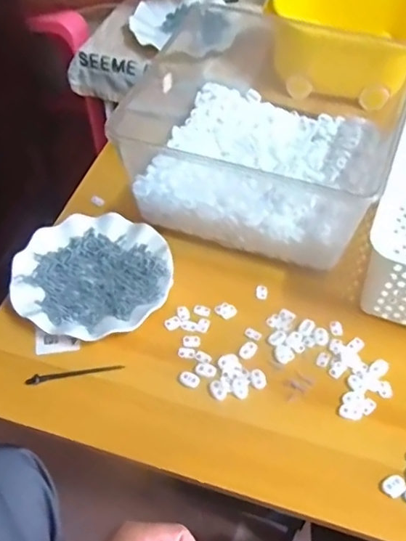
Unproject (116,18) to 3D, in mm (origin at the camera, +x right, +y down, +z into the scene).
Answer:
(-150, -419, 1054)

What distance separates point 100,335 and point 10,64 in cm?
64.3

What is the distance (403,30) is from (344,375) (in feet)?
1.91

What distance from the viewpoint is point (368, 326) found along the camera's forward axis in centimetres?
63.4

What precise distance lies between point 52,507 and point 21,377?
165mm

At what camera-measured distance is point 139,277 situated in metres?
0.66

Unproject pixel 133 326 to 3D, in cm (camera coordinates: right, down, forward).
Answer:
(-7.8, 6.5, 61.2)

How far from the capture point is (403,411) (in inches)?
22.16

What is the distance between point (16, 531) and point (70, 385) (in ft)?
0.54

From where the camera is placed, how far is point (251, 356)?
0.61 metres

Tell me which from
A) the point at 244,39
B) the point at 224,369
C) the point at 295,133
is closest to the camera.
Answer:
the point at 224,369

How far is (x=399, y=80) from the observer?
0.84m

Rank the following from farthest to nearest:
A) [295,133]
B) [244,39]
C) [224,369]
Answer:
[244,39]
[295,133]
[224,369]

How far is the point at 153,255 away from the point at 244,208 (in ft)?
0.40

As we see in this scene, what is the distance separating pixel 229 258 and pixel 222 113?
0.790 ft

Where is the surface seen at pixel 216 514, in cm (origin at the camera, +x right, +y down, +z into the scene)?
(2.4, 43.4, 91.8)

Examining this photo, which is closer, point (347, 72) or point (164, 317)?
point (164, 317)

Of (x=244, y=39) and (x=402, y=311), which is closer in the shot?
(x=402, y=311)

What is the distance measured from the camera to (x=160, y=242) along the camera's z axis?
688mm

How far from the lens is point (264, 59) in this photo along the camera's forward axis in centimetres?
94.8

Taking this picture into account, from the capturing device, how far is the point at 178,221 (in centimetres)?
69.3

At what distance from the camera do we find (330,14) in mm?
915
